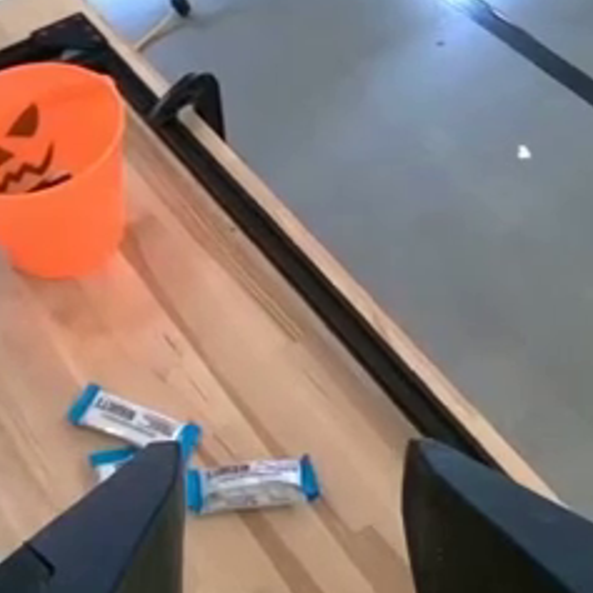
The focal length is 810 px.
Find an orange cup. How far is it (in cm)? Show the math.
Pixel: (28, 161)
Edges: (27, 63), (27, 273)
Size in the image = 273 - 63 = 210 px
Real size ≈ 17.0 cm
Depth = focal length * real size / size in the image = 810 * 17.0 / 210 = 65.6 cm
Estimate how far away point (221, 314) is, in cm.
64.7
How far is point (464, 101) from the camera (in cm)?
202.5
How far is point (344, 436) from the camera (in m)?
0.581
